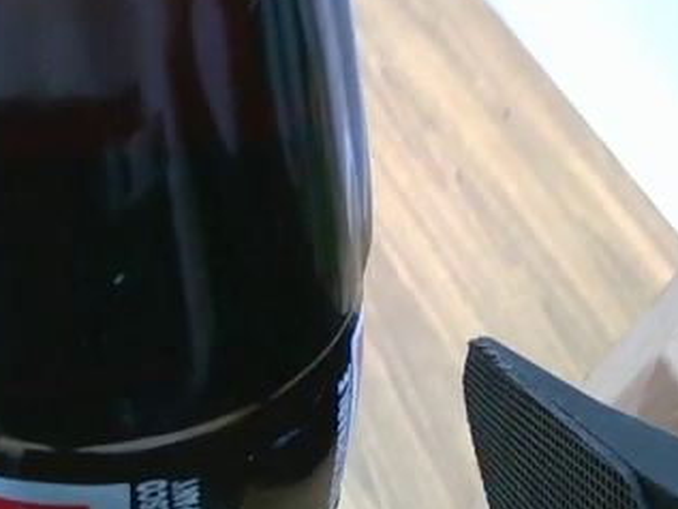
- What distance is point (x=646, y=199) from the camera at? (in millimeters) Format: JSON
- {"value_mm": 647}
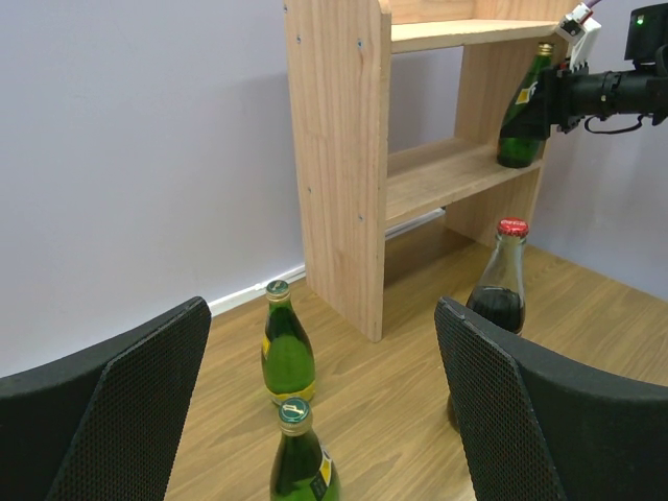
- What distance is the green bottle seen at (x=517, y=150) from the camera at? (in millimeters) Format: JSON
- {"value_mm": 676}
